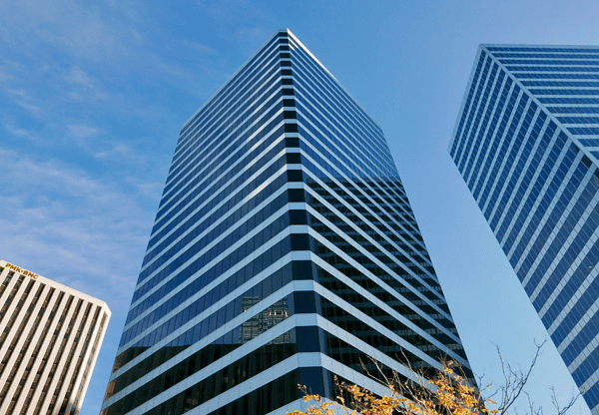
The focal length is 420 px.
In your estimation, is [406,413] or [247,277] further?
[247,277]

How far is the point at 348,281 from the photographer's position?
4791cm

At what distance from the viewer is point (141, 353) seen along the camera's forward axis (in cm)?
5450

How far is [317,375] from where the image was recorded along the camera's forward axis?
35.1 m

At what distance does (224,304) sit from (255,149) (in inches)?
1034

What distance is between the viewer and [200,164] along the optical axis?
78312 millimetres

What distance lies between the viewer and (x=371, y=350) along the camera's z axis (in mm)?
43125

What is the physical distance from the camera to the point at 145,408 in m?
46.7

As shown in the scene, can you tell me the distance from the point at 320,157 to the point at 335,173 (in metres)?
3.61

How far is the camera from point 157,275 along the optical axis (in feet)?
213

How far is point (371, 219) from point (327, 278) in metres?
22.0

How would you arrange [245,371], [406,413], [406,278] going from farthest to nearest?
[406,278] > [245,371] > [406,413]

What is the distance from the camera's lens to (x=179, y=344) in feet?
161

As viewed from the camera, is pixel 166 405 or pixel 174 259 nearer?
pixel 166 405

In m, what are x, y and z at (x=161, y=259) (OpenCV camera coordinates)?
(-22.08, 8.37, 67.25)

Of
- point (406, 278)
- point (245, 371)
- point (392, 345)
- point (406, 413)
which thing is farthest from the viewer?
point (406, 278)

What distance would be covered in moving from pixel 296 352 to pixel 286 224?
1534 centimetres

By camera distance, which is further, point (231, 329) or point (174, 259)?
point (174, 259)

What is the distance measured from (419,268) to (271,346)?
36591mm

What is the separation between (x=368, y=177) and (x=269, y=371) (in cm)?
4558

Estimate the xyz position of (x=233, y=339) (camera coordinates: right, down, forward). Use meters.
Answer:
(-6.74, 13.44, 42.78)

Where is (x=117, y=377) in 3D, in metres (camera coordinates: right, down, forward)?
(-24.17, 22.58, 55.88)

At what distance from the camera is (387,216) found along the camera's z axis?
231 ft
